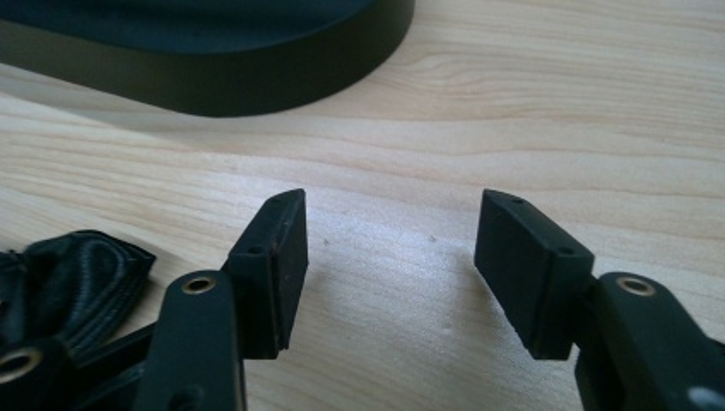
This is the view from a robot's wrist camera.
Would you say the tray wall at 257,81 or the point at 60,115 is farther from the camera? The point at 60,115, by depth.
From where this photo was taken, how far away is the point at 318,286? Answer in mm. It's roughly 112 millimeters from the lens.
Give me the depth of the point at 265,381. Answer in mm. It's about 99 millimeters away.
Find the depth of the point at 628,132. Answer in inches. About 5.3 inches from the camera.
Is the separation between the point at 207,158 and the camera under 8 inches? yes
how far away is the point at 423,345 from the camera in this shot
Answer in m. Looks like 0.102 meters.
